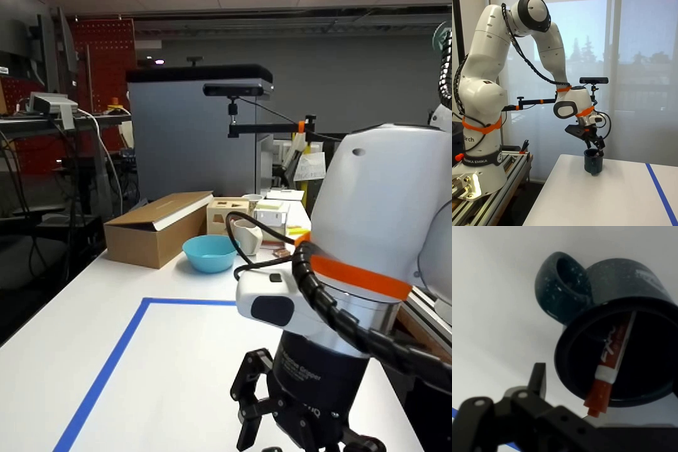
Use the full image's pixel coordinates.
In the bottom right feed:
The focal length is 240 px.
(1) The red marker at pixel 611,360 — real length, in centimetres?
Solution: I make the red marker at pixel 611,360 about 8.0 centimetres.
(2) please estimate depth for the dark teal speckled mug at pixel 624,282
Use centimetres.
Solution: Maybe 17.4 centimetres.
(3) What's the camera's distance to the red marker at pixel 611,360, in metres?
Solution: It's roughly 0.196 metres from the lens.
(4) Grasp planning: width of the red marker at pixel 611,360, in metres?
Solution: Just about 0.016 metres.
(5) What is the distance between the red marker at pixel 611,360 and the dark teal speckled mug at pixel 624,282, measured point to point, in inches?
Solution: Roughly 2.5 inches.
